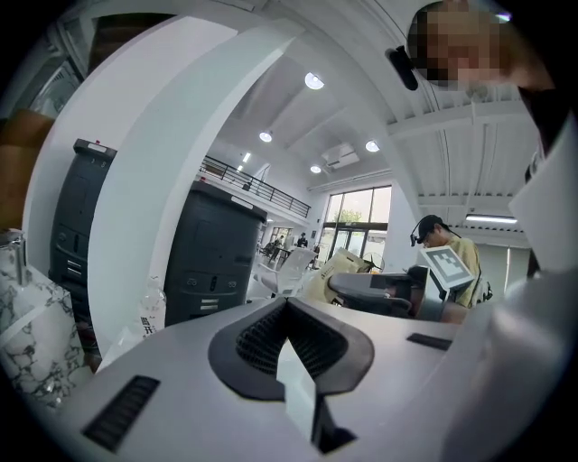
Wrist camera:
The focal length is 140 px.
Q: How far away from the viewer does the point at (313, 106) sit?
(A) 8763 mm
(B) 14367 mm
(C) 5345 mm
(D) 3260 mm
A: D
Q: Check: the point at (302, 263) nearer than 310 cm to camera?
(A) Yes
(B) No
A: A
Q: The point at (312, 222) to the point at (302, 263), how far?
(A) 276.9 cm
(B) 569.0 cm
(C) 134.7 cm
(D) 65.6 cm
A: B
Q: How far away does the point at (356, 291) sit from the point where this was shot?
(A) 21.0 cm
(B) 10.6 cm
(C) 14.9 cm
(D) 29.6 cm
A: C
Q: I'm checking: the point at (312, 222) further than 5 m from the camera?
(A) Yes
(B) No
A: A
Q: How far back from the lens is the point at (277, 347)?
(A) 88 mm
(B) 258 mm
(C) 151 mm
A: A
